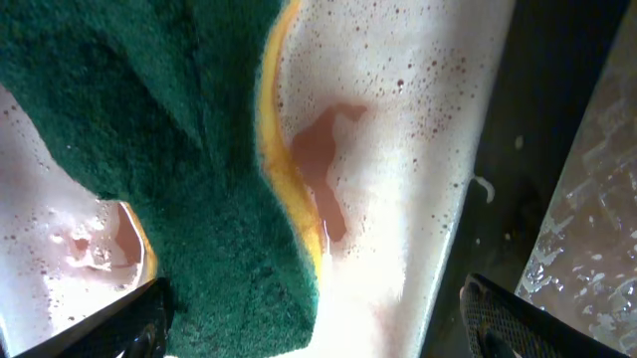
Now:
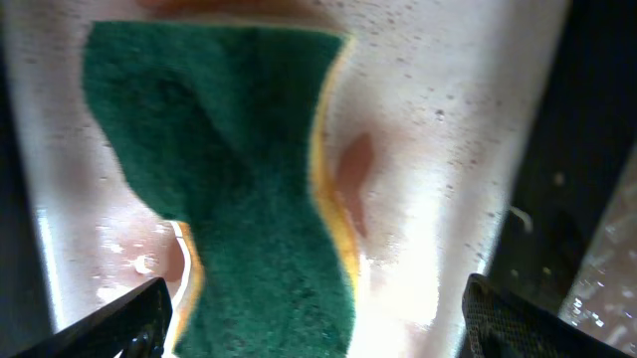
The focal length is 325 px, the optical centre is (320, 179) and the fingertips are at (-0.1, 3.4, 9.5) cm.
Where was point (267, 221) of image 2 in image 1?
[218, 197]
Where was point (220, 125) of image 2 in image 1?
[156, 93]
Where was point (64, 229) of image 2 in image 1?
out of view
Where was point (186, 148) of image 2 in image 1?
[118, 119]
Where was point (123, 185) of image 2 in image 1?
[53, 165]
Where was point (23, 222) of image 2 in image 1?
out of view
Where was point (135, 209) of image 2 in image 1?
[74, 195]
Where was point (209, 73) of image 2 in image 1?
[135, 31]
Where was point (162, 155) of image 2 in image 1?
[91, 127]
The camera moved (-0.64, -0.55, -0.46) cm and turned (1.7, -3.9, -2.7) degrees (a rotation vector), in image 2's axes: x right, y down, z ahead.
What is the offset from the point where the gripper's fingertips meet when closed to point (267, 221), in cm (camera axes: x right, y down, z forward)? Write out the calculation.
In image 1: (218, 197)
Lens distortion: small
Corrected for the turn = (218, 197) rotated by (-1.7, 3.9, 2.7) degrees = (241, 202)
Shift in x = 241 - 267 = -26 px
Pixels from centre = 241 - 320 = -79 px
Depth = (focal length · move right - pixels from centre · move ahead) / shift = (325 · (-0.64) - (-79) · (-0.46)) / (-26) = (-208 - 36.34) / (-26) = -244.34 / (-26) = 9.4 cm
Right of the camera = (x - centre x) · depth / focal length = (267 - 320) · 9.4 / 325 = -1.5 cm
Down from the camera = (y - centre y) · depth / focal length = (221 - 179) · 9.4 / 325 = 1.2 cm
Offset = (right, down, depth) - fingertips = (-1.5, 1.2, 9.4) - (-0.1, 3.4, 9.5) = (-1.4, -2.2, -0.1) cm
Is that point where the fingertips would close? no
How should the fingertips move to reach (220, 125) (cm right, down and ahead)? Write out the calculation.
In image 1: (156, 93)
Lens distortion: small
Corrected for the turn = (156, 93) rotated by (-1.7, 3.9, 2.7) degrees = (188, 99)
Shift in x = 188 - 220 = -32 px
Pixels from centre = 188 - 320 = -132 px
Depth = (focal length · move right - pixels from centre · move ahead) / shift = (325 · (-0.64) - (-132) · (-0.46)) / (-32) = (-208 - 60.72) / (-32) = -268.72 / (-32) = 8.4 cm
Right of the camera = (x - centre x) · depth / focal length = (220 - 320) · 8.4 / 325 = -2.6 cm
Down from the camera = (y - centre y) · depth / focal length = (125 - 179) · 8.4 / 325 = -1.4 cm
Offset = (right, down, depth) - fingertips = (-2.6, -1.4, 8.4) - (-0.1, 3.4, 9.5) = (-2.5, -4.8, -1.1) cm
Is that point where the fingertips would close? no
